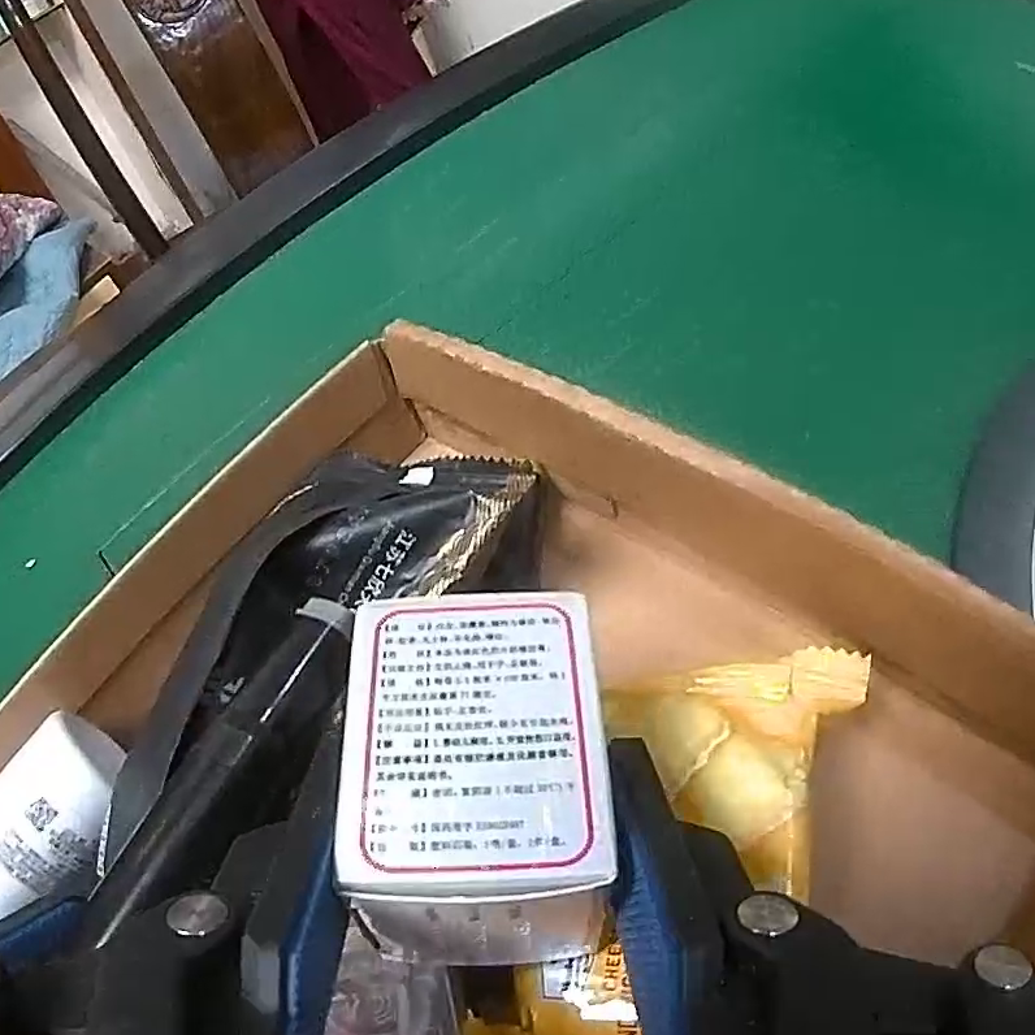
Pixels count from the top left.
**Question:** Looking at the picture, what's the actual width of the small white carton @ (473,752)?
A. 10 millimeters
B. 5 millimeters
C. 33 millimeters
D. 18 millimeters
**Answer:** C

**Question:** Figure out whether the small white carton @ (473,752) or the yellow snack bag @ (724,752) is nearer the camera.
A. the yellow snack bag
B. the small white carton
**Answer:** B

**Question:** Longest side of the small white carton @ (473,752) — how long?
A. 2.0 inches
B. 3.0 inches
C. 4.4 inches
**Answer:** A

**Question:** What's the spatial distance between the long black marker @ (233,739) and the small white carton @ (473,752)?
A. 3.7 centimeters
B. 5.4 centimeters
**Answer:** B

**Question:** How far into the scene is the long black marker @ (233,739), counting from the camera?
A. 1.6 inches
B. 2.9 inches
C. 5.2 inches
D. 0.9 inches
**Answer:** C

